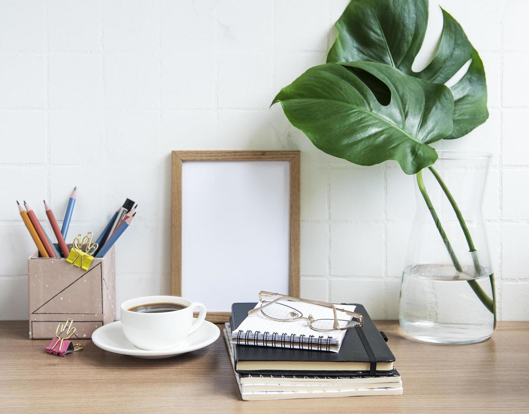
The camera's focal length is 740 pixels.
The estimated width of the glass vase is 4 inches.
In the real scene, the white spiral notebook located at (312, 387) and the white saucer located at (126, 348) are separated by 8 inches, point to point.
The overall length of the white saucer works out to 5 inches.
